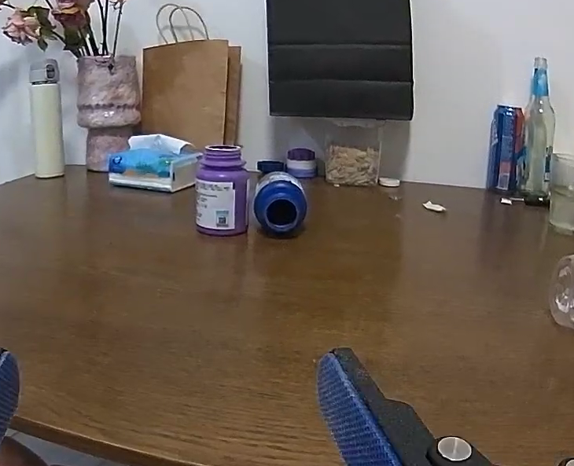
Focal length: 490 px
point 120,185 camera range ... 0.787 m
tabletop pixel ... 176,317
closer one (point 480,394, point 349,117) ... Point 480,394
